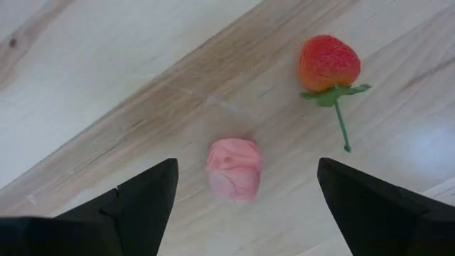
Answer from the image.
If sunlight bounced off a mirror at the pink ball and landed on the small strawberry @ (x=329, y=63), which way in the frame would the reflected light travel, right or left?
right
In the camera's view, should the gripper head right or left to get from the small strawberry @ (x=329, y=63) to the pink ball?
left
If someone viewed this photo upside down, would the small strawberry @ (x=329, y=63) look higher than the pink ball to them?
no
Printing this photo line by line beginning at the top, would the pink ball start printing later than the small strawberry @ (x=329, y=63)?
yes
